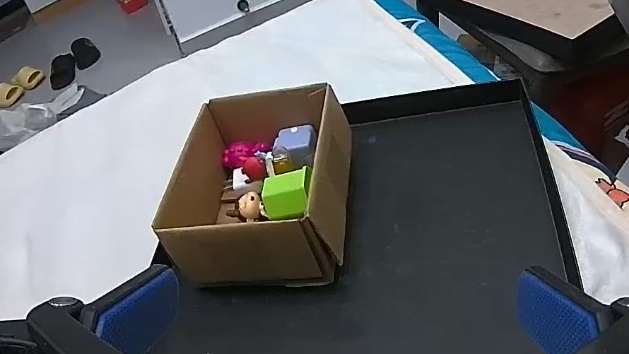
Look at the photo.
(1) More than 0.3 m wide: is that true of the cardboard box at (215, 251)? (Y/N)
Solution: N
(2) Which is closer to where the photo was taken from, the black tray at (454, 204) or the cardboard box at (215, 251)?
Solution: The cardboard box, I think.
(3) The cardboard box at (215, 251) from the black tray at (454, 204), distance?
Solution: approx 0.233 m
